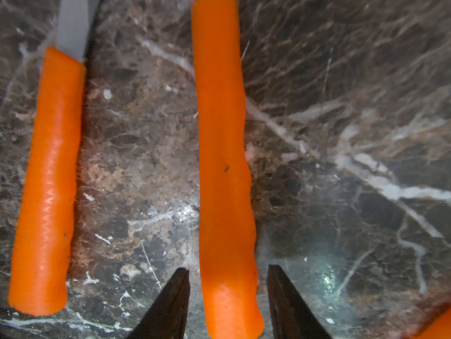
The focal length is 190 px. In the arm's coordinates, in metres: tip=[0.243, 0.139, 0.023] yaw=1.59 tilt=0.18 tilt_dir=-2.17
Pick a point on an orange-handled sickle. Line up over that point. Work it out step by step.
Orange-handled sickle: at (228, 267)
Spot straight below the gripper: (230, 276)
Offset right in the image ≈ 0.000 m
Offset up in the image ≈ 0.011 m
Image right, in the arm's axes = (cos(yaw), sin(yaw)) = (cos(1.59), sin(1.59)) = (-0.019, 1.000)
Image up, in the arm's axes = (-sin(yaw), cos(yaw)) = (-1.000, -0.019)
Move = offset right × image right + offset up × image up = 0.000 × (-0.019, 1.000) + 0.011 × (-1.000, -0.019) = (-0.011, 0.000) m
Target = tip + move = (0.243, 0.139) + (-0.011, 0.000) = (0.232, 0.139) m
Distance to move = √((-0.011)² + 0.000²) = 0.011 m
Lined up to begin with (within 0.02 m)? 0.011 < 0.02, so yes
